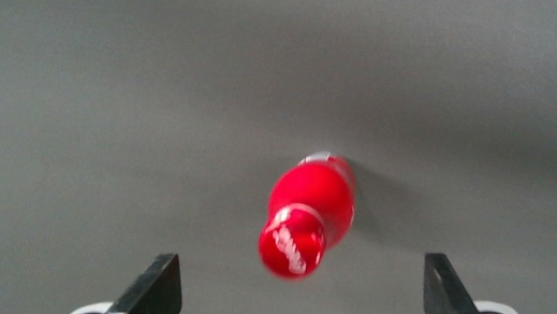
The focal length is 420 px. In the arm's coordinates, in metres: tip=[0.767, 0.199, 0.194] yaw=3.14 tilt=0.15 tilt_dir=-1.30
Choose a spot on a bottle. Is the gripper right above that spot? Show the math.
Bottle: pixel (312, 196)
Going straight down, the gripper lands at: (302, 246)
Gap right in the picture: about 0.001 m
Gap up in the picture: about 0.014 m
Picture right, in the arm's axes = (cos(yaw), sin(yaw)) = (cos(3.14), sin(3.14)) = (-1.000, 0.002)
Picture up, in the arm's axes = (-sin(yaw), cos(yaw)) = (-0.002, -1.000)
Move = gap right * picture right + gap up * picture up = 0.001 * (-1.000, 0.002) + 0.014 * (-0.002, -1.000) = (-0.001, -0.014) m
Goal = tip + move = (0.767, 0.199) + (-0.001, -0.014) = (0.766, 0.185) m
Length of the move = sqrt((-0.001)^2 + (-0.014)^2) = 0.014 m
Lined up (within 0.02 m)? 0.014 < 0.02, so yes
